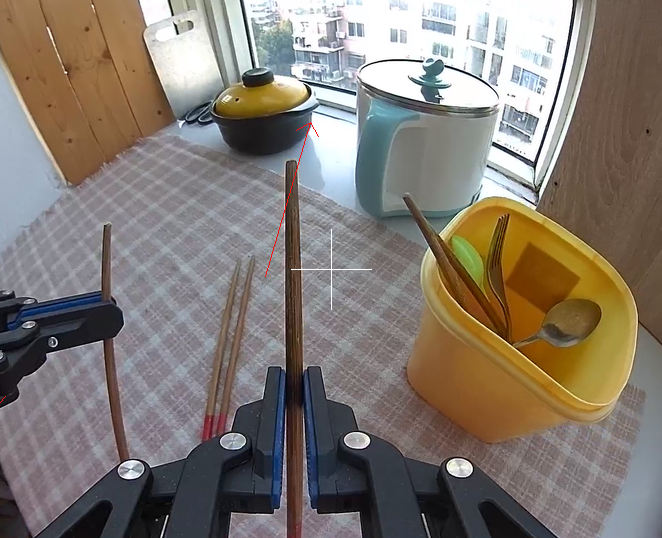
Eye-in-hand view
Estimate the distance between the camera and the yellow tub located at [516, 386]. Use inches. 5.7 inches
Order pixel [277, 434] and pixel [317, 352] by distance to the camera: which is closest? pixel [277, 434]
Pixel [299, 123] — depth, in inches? 18.2 inches
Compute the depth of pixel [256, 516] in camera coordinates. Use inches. 7.8 inches
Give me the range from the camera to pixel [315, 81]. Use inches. 24.2 inches
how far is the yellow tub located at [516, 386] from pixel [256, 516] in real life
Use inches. 8.1 inches
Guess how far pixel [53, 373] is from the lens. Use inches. 10.4 inches
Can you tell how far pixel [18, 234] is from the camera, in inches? 16.6 inches
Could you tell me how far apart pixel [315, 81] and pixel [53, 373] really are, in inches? 26.9 inches
